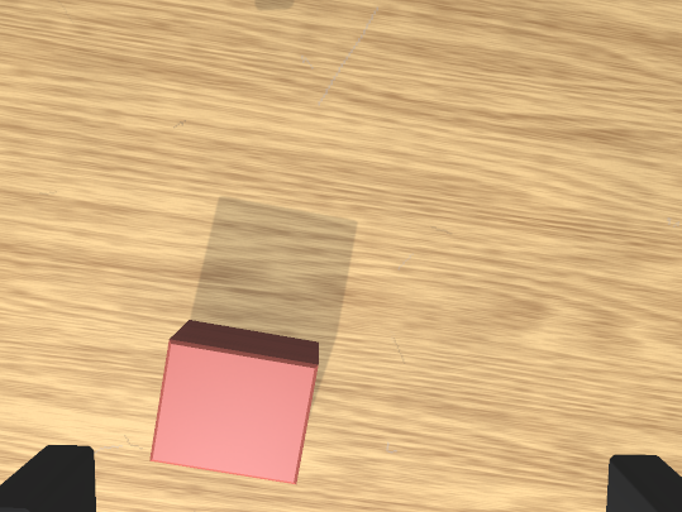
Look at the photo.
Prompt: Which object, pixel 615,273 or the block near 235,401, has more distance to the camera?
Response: pixel 615,273

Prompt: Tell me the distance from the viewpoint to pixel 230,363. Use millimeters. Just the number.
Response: 187

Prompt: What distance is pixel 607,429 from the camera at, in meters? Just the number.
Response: 0.223

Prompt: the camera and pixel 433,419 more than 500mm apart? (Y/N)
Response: N.

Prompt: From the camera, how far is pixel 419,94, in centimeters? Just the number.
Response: 21.1

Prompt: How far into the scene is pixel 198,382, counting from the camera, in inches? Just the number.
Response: 7.4

